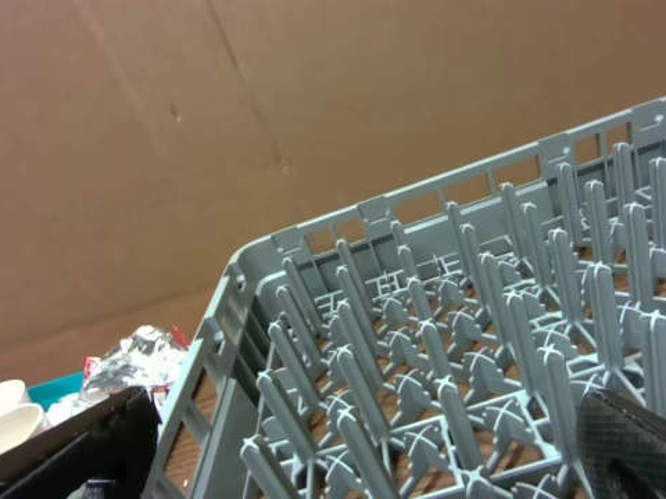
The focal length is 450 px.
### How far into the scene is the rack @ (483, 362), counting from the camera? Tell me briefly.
Around 297 mm.

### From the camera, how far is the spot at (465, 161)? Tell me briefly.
Close to 571 mm.

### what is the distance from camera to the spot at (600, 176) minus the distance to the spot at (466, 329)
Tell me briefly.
Approximately 72 mm.

